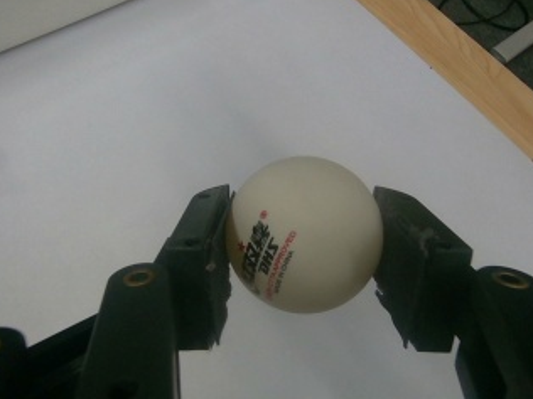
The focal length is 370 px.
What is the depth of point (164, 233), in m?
0.265
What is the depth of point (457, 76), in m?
0.384
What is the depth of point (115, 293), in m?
0.065
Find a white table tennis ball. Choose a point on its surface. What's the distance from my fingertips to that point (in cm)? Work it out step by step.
Where the fingertips would meet: at (293, 217), depth ≈ 11.2 cm
White table tennis ball: at (302, 229), depth ≈ 8.0 cm
Forward = object depth − fingertip depth = 8.0 − 11.2 = -3.2 cm
Right of the fingertips ≈ 0.0 cm
Down from the fingertips ≈ 0.1 cm
Distance = √(forward² + right² + down²) = √((-3.2)² + 0.0² + 0.1²) = 3.2 cm
